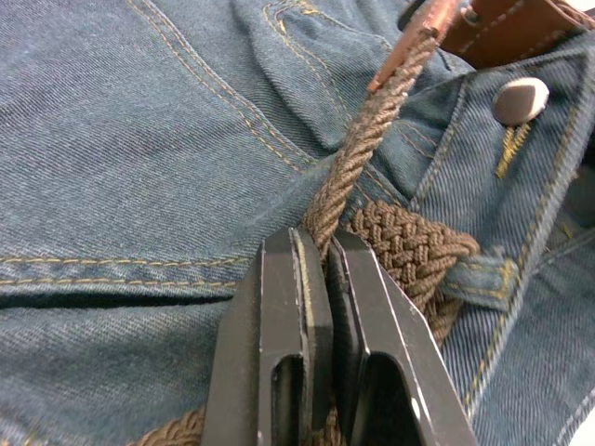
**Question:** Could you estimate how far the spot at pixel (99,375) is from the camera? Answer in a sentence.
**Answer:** Its depth is about 77 mm.

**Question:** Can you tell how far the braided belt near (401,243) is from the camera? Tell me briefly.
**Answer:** 90 mm, roughly.

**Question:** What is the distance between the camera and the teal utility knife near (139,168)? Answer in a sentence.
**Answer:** There isn't a teal utility knife in this view.

